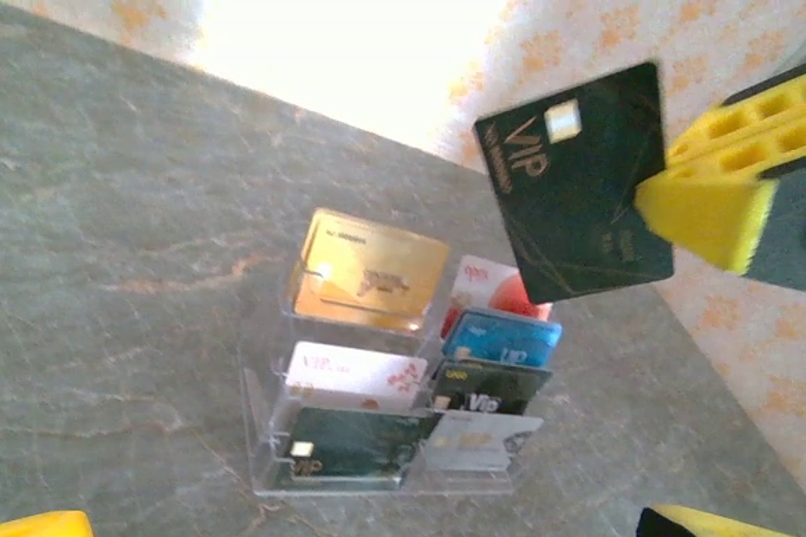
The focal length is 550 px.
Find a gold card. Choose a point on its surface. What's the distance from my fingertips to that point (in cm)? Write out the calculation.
Where the fingertips would meet: at (362, 536), depth: about 9.4 cm
Gold card: at (369, 271), depth: about 31.0 cm
Forward = object depth - fingertip depth = 31.0 - 9.4 = 21.6 cm
Right of the fingertips: about 0.7 cm
Down from the fingertips: about -7.0 cm
Straight-line distance = sqrt(forward^2 + right^2 + down^2) = sqrt(21.6^2 + 0.7^2 + (-7.0)^2) = 22.7 cm
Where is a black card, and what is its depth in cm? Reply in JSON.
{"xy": [573, 181], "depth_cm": 18.1}
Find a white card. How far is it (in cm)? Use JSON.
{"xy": [341, 372], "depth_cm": 30.3}
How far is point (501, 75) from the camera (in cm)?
64.9
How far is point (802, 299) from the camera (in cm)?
68.6
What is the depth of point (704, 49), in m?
0.678
